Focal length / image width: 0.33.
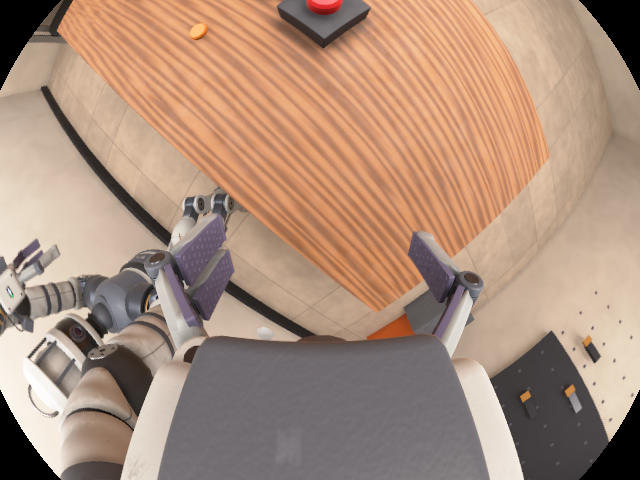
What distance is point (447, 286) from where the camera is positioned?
0.295 feet

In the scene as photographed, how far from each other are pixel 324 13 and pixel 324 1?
2.8cm

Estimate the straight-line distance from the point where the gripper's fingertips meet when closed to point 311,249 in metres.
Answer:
0.372

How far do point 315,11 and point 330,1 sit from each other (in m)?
0.035

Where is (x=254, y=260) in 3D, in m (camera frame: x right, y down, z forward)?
(-0.492, 0.154, 1.543)

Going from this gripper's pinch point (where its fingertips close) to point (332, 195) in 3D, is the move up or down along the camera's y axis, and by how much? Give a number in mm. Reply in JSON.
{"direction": "up", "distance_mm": 96}

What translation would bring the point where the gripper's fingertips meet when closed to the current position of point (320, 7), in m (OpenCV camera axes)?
(0.001, -0.378, 0.062)

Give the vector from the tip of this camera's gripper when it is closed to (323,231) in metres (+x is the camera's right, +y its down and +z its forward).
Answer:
(0.008, -0.022, 0.348)

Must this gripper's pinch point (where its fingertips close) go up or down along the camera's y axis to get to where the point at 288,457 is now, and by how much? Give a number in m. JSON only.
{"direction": "down", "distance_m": 0.015}

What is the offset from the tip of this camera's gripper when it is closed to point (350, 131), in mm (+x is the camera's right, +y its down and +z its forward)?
(60, -213, 242)

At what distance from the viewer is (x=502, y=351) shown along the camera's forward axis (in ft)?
4.554

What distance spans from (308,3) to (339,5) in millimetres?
51

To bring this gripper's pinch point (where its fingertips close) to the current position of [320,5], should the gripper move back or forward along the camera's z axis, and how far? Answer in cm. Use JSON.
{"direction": "forward", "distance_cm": 5.8}

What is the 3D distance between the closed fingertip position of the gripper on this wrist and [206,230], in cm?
6.8

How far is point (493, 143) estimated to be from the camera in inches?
14.38

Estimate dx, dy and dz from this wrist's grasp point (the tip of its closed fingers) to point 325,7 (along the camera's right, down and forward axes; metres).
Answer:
(0.009, -0.377, 0.062)

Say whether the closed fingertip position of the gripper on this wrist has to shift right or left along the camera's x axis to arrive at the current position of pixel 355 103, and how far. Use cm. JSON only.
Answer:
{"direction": "right", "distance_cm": 6.9}

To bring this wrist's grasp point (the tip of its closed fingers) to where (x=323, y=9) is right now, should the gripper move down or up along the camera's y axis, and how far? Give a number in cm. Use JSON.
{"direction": "up", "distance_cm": 37.8}

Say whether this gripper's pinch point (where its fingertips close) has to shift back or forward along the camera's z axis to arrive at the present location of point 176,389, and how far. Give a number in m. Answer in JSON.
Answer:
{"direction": "back", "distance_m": 0.103}

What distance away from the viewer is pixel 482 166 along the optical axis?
397mm
